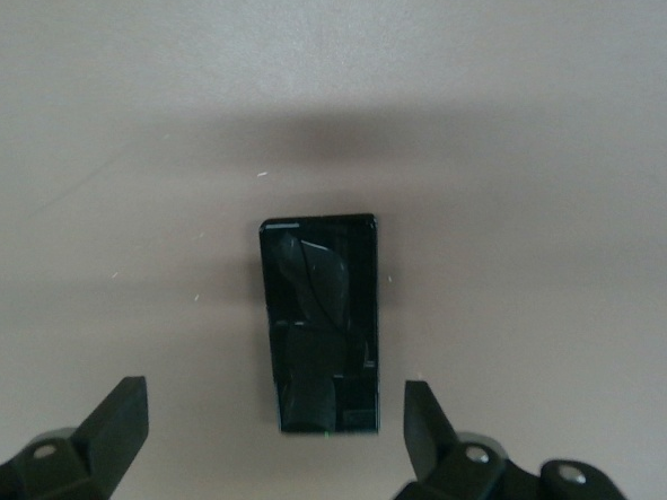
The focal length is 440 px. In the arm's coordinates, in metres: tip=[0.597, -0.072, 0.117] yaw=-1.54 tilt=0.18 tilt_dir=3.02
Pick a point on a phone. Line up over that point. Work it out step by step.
Phone: at (322, 326)
Going straight down, the gripper lands at: (294, 275)
Offset right in the image ≈ 0.017 m
Offset up in the image ≈ -0.036 m
Image right, in the arm's axes = (cos(yaw), sin(yaw)) = (cos(-1.54), sin(-1.54)) = (0.031, -1.000)
Image up, in the arm's axes = (-sin(yaw), cos(yaw)) = (1.000, 0.031)
Move = offset right × image right + offset up × image up = 0.017 × (0.031, -1.000) + (-0.036) × (1.000, 0.031) = (-0.035, -0.018) m
New position = tip + move = (0.597, -0.072) + (-0.035, -0.018) = (0.562, -0.090) m
Distance to move = √((-0.035)² + (-0.018)²) = 0.039 m
Already lined up (within 0.02 m)? 0.039 ≥ 0.02, so no
